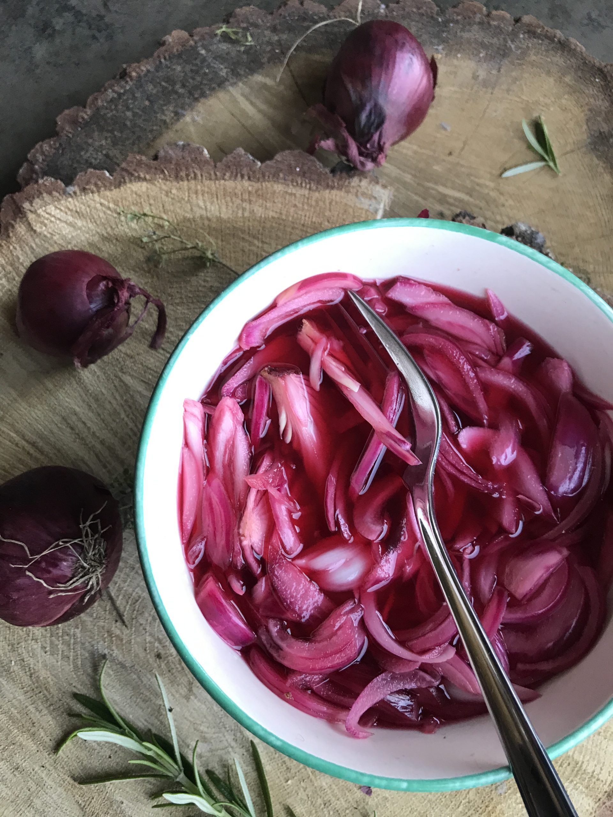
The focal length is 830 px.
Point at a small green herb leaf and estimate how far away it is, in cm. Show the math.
Location: (170, 721)
Edges: (156, 672), (182, 770)
Span in the image = √((182 - 156)² + (770 - 672)²) = 101 px
Actual span ≈ 3.5 cm
Distance = focal length × actual span / span in the image = 830 × 3.5 / 101 = 28.8 cm
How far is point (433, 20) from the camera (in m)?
0.31
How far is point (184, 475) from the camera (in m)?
0.27
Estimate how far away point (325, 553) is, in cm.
26.5
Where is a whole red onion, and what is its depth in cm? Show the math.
Location: (375, 93)
Edges: (346, 158), (403, 26)
Span in the image = √((403 - 346)² + (158 - 26)²) = 144 px
Actual span ≈ 5.2 cm
Distance = focal length × actual span / span in the image = 830 × 5.2 / 144 = 30.0 cm
